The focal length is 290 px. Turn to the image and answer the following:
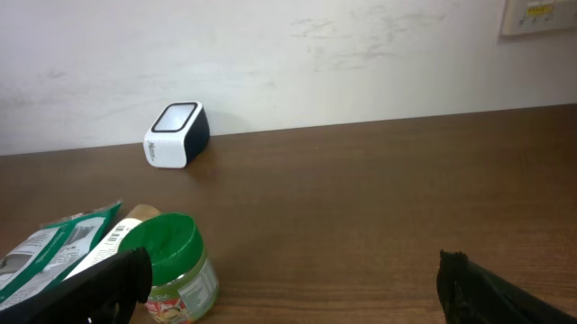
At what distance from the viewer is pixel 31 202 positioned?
50.3 centimetres

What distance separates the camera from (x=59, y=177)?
1.886 feet

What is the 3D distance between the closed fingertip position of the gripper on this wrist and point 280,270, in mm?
227

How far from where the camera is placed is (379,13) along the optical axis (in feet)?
1.674

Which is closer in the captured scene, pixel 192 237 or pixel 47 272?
pixel 192 237

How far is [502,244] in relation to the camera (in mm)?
300

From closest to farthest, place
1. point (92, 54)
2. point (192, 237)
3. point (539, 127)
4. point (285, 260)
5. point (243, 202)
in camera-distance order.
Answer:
point (192, 237) < point (285, 260) < point (243, 202) < point (539, 127) < point (92, 54)

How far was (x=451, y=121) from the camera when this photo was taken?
563mm

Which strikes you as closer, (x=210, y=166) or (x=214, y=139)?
(x=210, y=166)

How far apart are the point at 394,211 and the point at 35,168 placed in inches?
28.86

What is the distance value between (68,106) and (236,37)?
0.423 meters

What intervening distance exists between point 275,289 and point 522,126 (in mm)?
520

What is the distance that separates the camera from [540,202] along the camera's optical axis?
0.347 m

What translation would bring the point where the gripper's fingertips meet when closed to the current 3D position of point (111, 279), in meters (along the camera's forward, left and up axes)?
(-0.016, 0.047, 0.002)

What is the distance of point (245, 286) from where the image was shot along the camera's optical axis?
0.296 m

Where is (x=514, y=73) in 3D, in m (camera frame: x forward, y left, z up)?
(0.542, -0.428, 0.164)

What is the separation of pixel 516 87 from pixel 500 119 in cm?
7.2

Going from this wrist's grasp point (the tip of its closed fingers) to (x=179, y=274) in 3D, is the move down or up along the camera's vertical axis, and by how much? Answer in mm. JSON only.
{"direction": "down", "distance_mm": 58}

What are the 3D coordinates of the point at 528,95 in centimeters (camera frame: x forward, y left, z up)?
(56.1, -47.1, 12.6)

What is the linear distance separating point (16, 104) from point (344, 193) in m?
0.756

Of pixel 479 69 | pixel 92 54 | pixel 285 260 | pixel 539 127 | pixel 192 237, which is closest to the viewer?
pixel 192 237

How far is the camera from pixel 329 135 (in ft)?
1.908

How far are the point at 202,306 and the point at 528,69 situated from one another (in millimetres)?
665

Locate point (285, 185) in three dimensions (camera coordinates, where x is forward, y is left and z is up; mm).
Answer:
(447, 1, -38)

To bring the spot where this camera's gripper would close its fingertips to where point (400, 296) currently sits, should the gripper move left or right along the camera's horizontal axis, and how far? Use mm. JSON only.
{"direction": "right", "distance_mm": 104}

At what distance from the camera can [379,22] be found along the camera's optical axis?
51.8 cm

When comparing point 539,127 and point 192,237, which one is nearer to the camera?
point 192,237
